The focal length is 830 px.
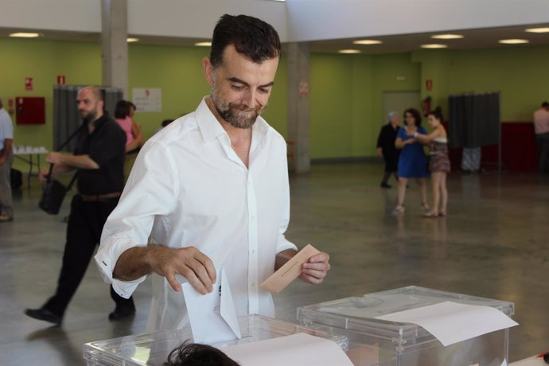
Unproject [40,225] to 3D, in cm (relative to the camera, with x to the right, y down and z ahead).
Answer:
(-326, 59, 1166)

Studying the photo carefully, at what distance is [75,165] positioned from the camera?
6750 millimetres

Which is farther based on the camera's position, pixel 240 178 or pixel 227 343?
pixel 240 178

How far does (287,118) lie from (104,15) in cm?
605

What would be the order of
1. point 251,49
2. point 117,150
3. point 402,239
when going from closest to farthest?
point 251,49 → point 117,150 → point 402,239

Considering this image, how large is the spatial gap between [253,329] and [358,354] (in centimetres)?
26

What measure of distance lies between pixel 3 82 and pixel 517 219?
1176 cm

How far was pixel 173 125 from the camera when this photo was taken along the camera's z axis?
2.45 meters

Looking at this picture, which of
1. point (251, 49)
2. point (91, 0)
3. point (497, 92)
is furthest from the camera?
point (497, 92)

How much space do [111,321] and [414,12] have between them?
39.9 feet

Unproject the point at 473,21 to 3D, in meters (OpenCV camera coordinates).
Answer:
(3.83, -3.09, 16.03)

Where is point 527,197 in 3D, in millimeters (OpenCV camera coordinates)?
(4527, 264, 14961)

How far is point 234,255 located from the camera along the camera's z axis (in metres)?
2.53

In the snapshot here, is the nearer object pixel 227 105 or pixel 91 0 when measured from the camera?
pixel 227 105

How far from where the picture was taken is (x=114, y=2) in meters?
16.4

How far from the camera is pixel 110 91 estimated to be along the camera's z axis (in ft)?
52.0

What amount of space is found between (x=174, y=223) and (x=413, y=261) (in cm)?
690

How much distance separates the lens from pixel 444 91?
23.1 m

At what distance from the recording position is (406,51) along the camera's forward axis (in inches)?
942

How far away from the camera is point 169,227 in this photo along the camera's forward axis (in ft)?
8.07

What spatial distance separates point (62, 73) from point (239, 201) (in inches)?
698

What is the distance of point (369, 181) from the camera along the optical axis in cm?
1855

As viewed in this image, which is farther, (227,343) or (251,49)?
(251,49)
